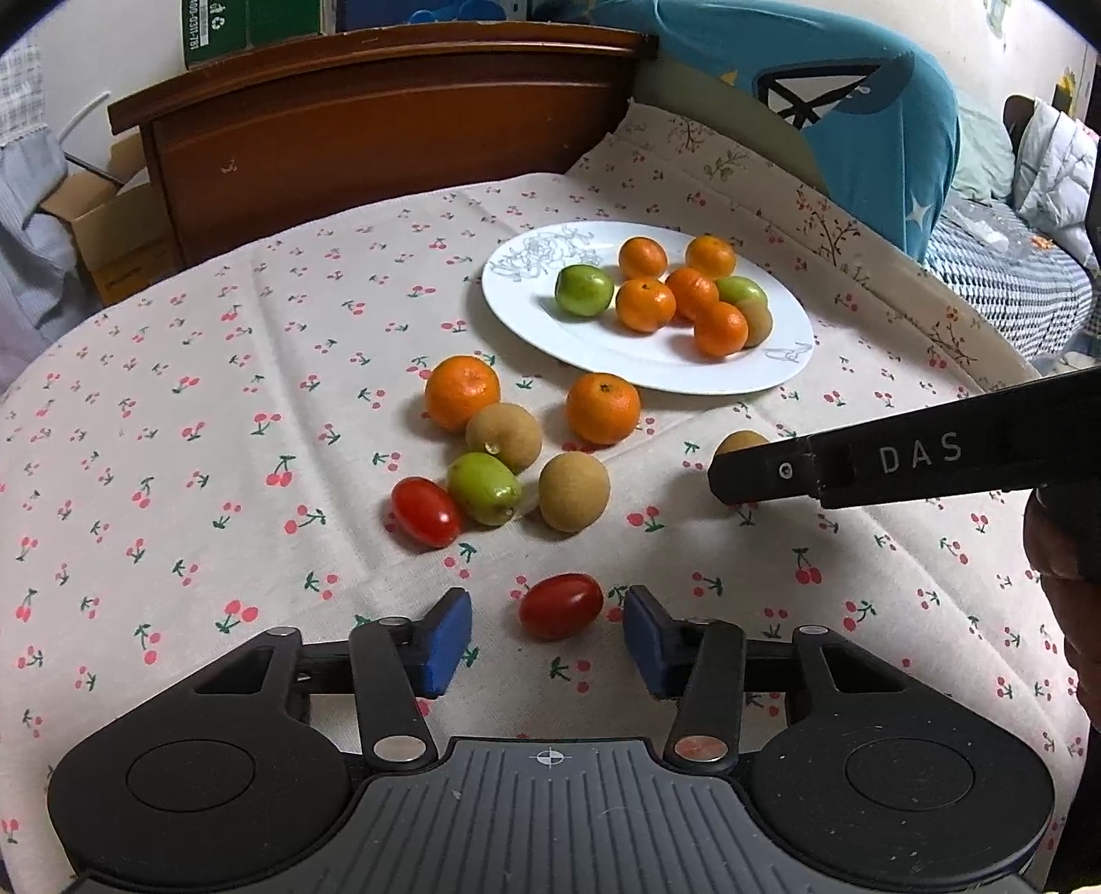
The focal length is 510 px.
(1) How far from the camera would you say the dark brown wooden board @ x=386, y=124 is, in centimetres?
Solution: approximately 34.5 centimetres
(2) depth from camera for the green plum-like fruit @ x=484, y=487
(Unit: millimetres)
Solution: approximately 178 millimetres
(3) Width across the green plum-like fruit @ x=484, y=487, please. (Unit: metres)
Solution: approximately 0.029 metres
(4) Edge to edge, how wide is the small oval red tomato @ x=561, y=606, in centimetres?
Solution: approximately 2.8 centimetres
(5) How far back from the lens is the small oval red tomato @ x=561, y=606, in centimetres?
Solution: approximately 15.6 centimetres
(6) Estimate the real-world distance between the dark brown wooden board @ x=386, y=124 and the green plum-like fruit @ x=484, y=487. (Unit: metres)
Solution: approximately 0.363 metres
